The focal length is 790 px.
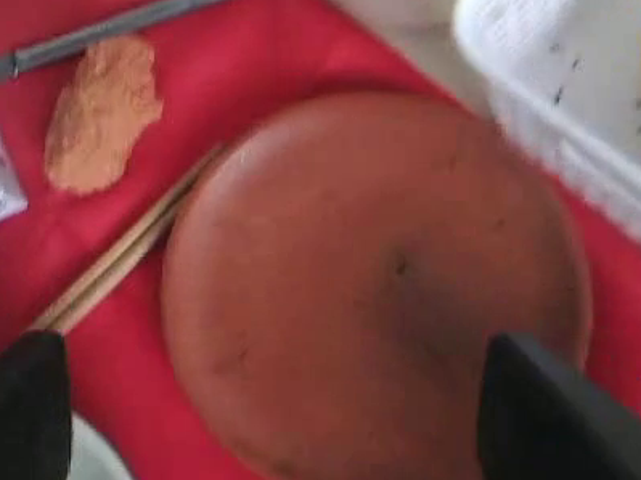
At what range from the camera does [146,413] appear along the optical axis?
11.94 inches

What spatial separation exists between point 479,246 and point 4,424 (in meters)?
0.213

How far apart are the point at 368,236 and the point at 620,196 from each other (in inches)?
3.46

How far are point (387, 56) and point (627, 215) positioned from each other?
0.107 meters

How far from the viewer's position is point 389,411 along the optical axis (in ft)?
0.920

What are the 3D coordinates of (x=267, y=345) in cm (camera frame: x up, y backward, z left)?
(-3.8, -29.2, 1.9)

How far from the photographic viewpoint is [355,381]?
285 mm

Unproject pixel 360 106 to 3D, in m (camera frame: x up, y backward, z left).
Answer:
(0.050, -0.296, -0.015)

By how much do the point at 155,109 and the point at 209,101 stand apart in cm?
2.3

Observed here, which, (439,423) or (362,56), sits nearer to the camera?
(439,423)

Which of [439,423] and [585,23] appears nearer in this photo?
[439,423]

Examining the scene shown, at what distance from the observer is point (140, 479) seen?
30.0 centimetres

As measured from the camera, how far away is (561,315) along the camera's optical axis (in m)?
0.270

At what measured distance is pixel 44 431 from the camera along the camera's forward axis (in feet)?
0.350

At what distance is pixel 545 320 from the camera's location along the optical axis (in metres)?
0.273

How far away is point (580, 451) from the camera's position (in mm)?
92

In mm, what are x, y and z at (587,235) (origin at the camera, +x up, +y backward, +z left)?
(2, -279, -91)

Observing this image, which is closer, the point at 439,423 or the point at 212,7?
the point at 439,423

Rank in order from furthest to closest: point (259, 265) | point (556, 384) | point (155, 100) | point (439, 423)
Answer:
point (155, 100), point (259, 265), point (439, 423), point (556, 384)

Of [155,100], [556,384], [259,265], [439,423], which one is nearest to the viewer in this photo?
[556,384]

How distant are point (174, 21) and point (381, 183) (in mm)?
119

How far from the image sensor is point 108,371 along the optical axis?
0.309 m
